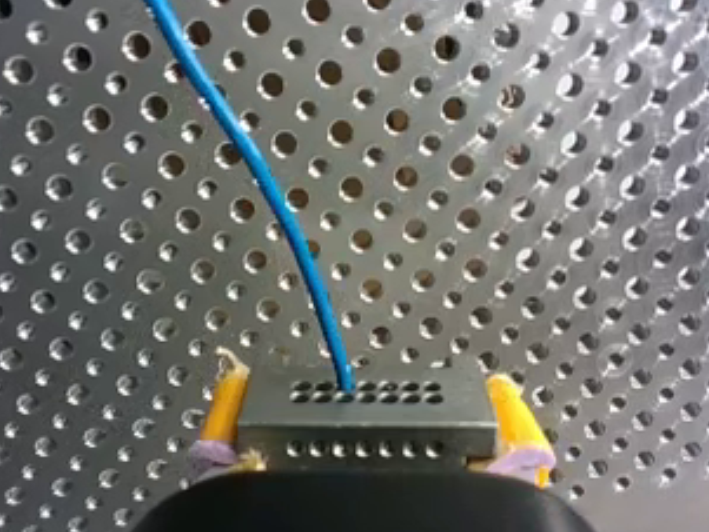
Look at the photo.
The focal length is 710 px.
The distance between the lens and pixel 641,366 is 28.5 centimeters.
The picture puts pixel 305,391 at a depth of 11.9 centimeters.
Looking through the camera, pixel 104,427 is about 28.4 centimeters away.
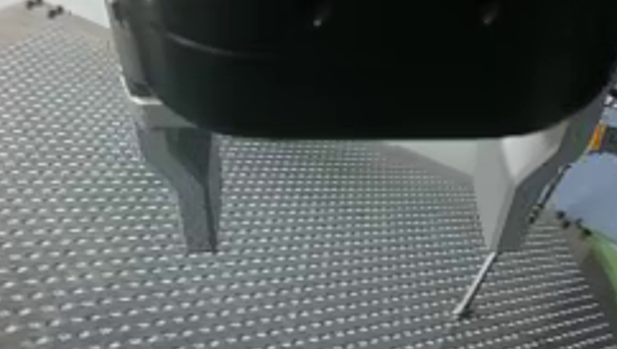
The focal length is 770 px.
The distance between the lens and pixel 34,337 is 46.6 centimeters.
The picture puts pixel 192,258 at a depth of 61.5 centimeters.
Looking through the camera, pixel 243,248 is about 66.4 centimeters away.
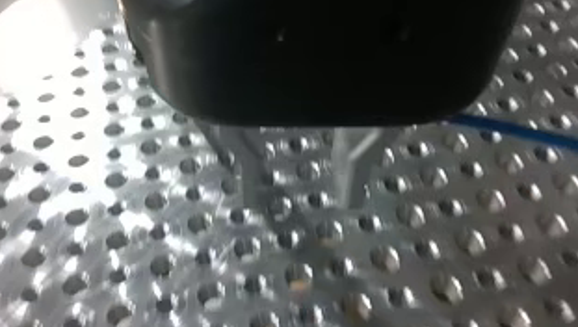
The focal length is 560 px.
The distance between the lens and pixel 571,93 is 23.9 centimeters.
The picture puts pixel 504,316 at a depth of 17.0 centimeters.
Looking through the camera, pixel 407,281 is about 17.8 centimeters away.
